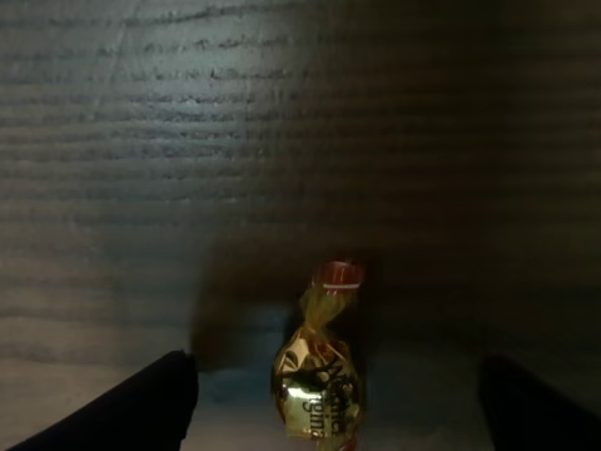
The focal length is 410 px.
Input: Looking at this frame, how far are the fingertips from the gold candy? Use a full sentence.
Output: The separation between the fingertips and the gold candy measures 0.6 inches.
